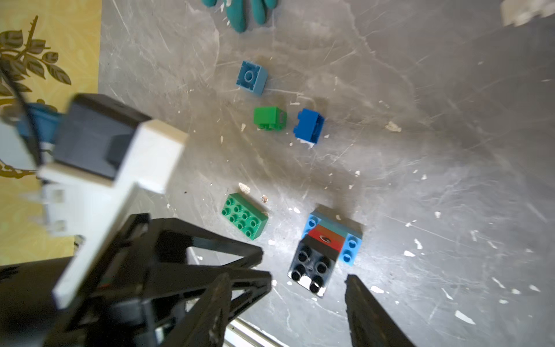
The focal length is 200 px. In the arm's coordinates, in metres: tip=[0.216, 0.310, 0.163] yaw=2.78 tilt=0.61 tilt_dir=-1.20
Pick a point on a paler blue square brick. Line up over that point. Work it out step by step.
Paler blue square brick: at (250, 77)
Spot straight below the gripper: (339, 216)
Offset right in the picture ≈ -0.115 m
Offset up in the picture ≈ 0.168 m
Picture right, in the arm's axes = (cos(yaw), sin(yaw)) = (cos(2.78), sin(2.78)) = (-0.935, 0.354)
Picture up, in the arm's axes = (-sin(yaw), cos(yaw)) = (-0.354, -0.935)
Move = offset right × picture right + offset up × picture up = -0.115 × (-0.935, 0.354) + 0.168 × (-0.354, -0.935) = (0.048, -0.198) m
Target = tip + move = (0.216, 0.310) + (0.048, -0.198) = (0.264, 0.112) m
Distance to move = √(0.048² + (-0.198)²) = 0.204 m
Lined up to begin with (within 0.02 m)? 0.204 ≥ 0.02, so no
